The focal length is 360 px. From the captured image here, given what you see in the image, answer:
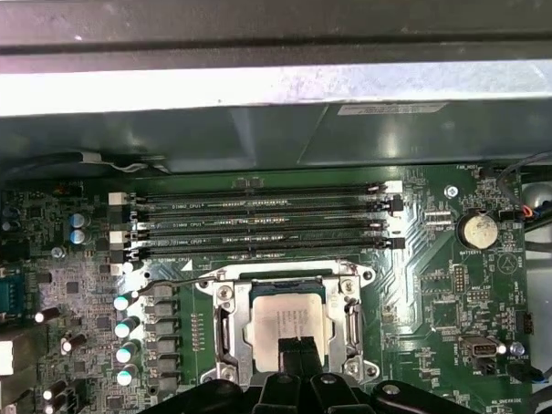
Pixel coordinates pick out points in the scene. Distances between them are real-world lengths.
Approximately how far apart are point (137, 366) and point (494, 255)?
0.712 ft

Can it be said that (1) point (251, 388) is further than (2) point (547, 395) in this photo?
No

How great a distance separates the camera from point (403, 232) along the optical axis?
19.3 centimetres

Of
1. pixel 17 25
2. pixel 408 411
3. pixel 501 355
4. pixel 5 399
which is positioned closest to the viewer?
pixel 17 25

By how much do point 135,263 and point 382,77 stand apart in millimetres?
180

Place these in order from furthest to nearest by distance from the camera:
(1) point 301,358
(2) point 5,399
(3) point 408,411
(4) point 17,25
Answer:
(2) point 5,399
(1) point 301,358
(3) point 408,411
(4) point 17,25

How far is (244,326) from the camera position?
0.654ft

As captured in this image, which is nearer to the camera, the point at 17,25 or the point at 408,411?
the point at 17,25

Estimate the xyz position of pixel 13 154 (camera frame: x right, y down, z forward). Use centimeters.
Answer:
(-10.7, -2.1, 14.6)

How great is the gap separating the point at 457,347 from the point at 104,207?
0.723ft

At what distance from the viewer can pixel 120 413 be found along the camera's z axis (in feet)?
0.667

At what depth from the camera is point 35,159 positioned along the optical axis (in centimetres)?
14.7

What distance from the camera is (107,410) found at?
0.664ft

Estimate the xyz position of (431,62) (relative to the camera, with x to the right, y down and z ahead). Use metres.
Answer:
(0.026, -0.025, 0.061)

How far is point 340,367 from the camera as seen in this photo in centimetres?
19.9

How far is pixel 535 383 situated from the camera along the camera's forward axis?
196 mm

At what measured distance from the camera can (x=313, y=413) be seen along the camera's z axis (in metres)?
0.102

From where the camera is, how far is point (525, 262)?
21.2 centimetres

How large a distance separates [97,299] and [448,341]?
205mm

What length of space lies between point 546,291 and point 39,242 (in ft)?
1.014

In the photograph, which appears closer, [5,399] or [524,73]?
[524,73]

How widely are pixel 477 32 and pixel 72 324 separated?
226 millimetres

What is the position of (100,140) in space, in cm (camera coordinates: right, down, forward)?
(-6.8, -2.6, 14.1)
